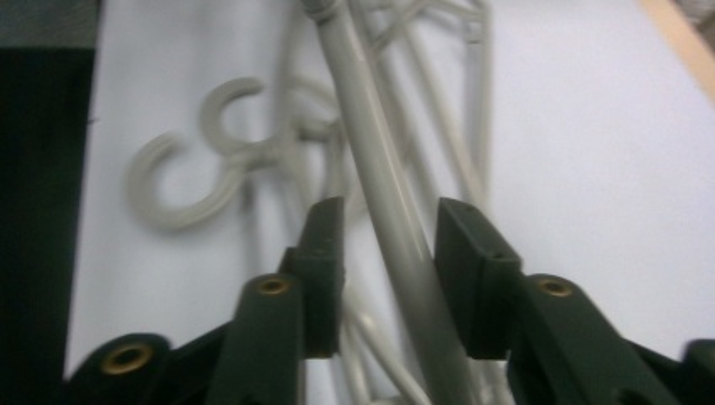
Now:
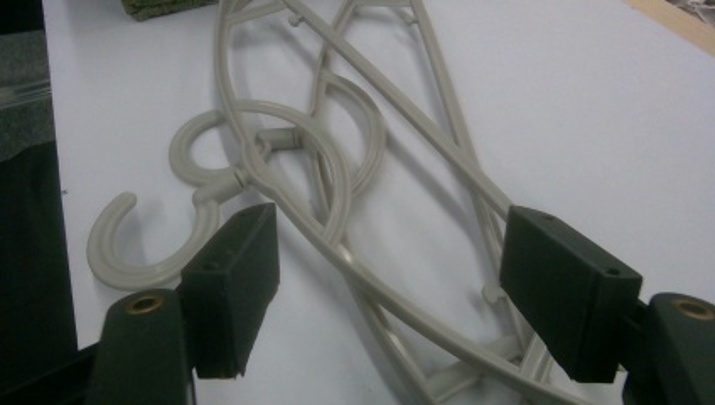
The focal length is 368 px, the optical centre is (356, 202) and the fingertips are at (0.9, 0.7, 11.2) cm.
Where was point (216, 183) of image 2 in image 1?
[240, 157]
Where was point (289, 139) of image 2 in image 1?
[321, 132]
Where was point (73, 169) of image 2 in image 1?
[109, 98]
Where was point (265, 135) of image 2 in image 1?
[299, 122]
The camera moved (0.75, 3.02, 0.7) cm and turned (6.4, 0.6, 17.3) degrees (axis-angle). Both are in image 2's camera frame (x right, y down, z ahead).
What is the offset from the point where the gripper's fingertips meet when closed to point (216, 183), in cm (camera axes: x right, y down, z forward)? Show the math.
Match in image 1: (240, 157)
Lens distortion: small
Without the rotation = (240, 157) rotated by (-6.4, -0.6, -17.3) degrees = (234, 235)
Disparity in y = 235 − 183 = 52 px
Pixels from centre = 235 − 202 = 33 px
Depth = (focal length × move down − pixels from centre × move ahead) / disparity = (368 × 3.02 − 33 × 0.7) / 52 = (1111.36 − 23.1) / 52 = 1088.26 / 52 = 20.9 cm
Right of the camera = (x − centre x) × depth / focal length = (216 − 356) × 20.9 / 368 = -8.0 cm
Down from the camera = (y − centre y) × depth / focal length = (183 − 202) × 20.9 / 368 = -1.1 cm
From the fingertips = (right, down, depth) − fingertips = (-8.0, -1.1, 20.9) − (0.9, 0.7, 11.2) = (-8.9, -1.8, 9.7) cm
If I closed now, would that point be between the fingertips? no
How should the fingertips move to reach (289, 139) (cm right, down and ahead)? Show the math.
Match in image 1: (321, 132)
Lens distortion: small
Without the rotation = (321, 132) rotated by (-6.4, -0.6, -17.3) degrees = (305, 187)
Disparity in y = 187 − 139 = 48 px
Pixels from centre = 187 − 202 = -15 px
Depth = (focal length × move down − pixels from centre × move ahead) / disparity = (368 × 3.02 − (-15) × 0.7) / 48 = (1111.36 − (-10.5)) / 48 = 1121.86 / 48 = 23.4 cm
Right of the camera = (x − centre x) × depth / focal length = (289 − 356) × 23.4 / 368 = -4.3 cm
Down from the camera = (y − centre y) × depth / focal length = (139 − 202) × 23.4 / 368 = -4.0 cm
From the fingertips = (right, down, depth) − fingertips = (-4.3, -4.0, 23.4) − (0.9, 0.7, 11.2) = (-5.2, -4.7, 12.2) cm
If I closed now, would that point be between the fingertips? no
